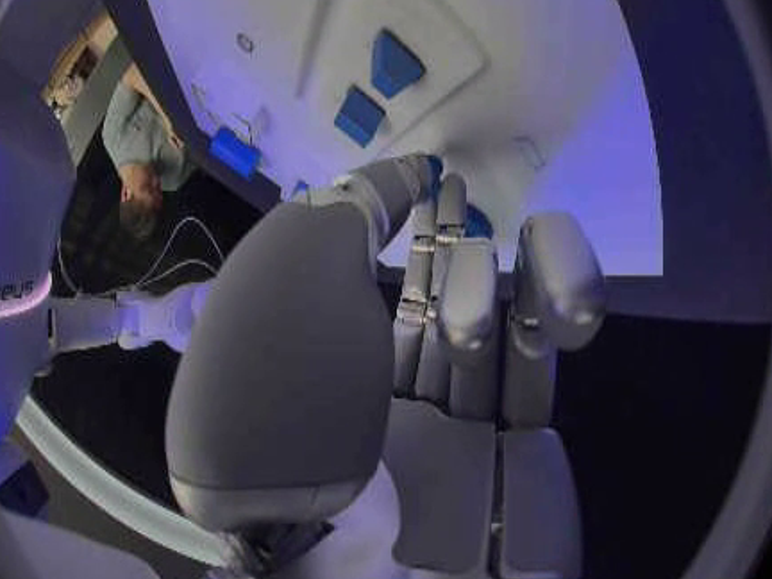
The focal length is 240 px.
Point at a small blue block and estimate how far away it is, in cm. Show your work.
Pixel: (397, 67)
Opposite edges: (374, 50), (408, 85)
Size in the image = √((408 − 374)² + (85 − 50)²) = 49 px
Actual size ≈ 1.8 cm
Depth = focal length × actual size / size in the image = 240 × 1.8 / 49 = 8.8 cm
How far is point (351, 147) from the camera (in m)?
0.173
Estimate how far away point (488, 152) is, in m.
0.119
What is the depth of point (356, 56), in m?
0.101
